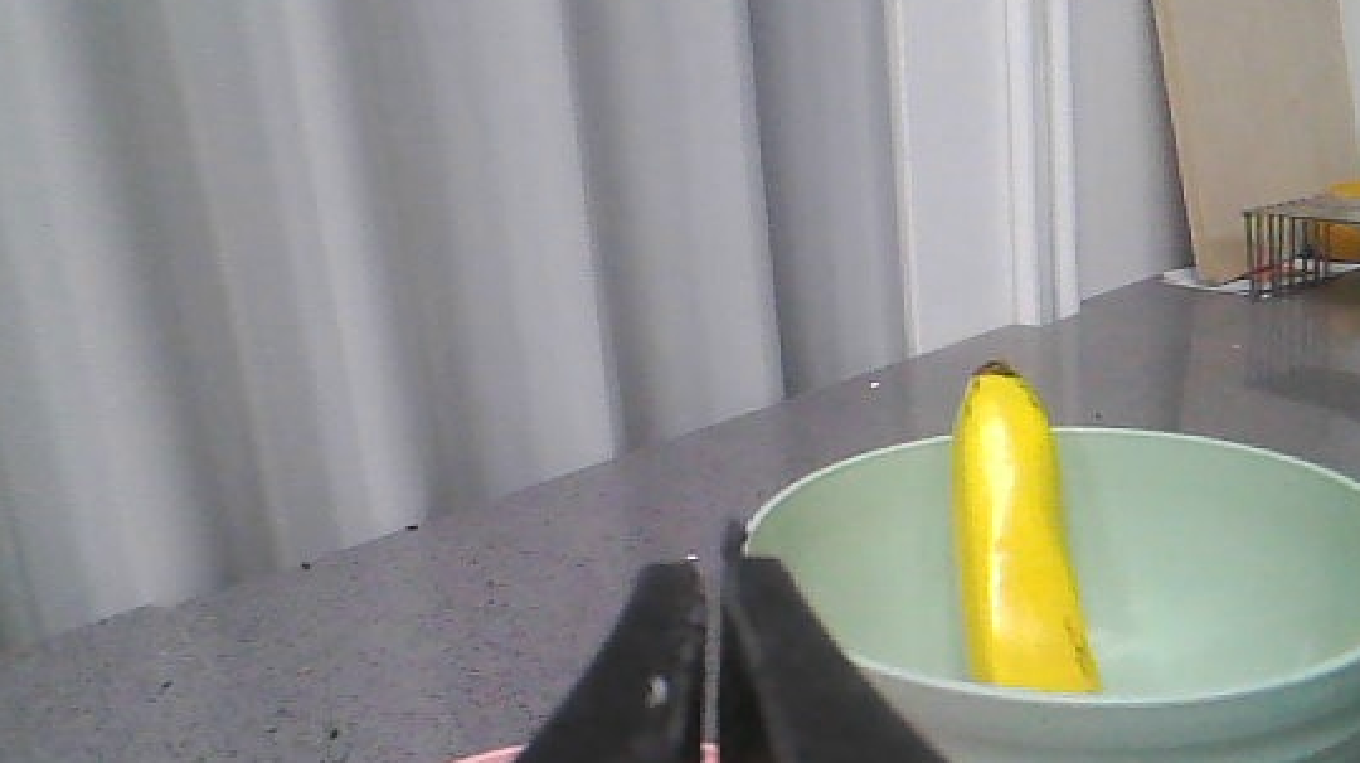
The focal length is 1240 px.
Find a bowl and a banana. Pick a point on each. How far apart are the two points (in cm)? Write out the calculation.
Bowl: at (1258, 587), depth ≈ 41.9 cm
Banana: at (1016, 575), depth ≈ 41.7 cm
Difference in the image plane ≈ 8.1 cm
Depth difference = 41.9 − 41.7 = 0.2 cm
Straight-line distance = √(difference in the image plane² + depth difference²) = √(8.1² + 0.2²) = 8.1 cm
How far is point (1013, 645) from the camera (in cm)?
40.2
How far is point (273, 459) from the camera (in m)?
0.701
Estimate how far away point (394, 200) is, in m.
0.708
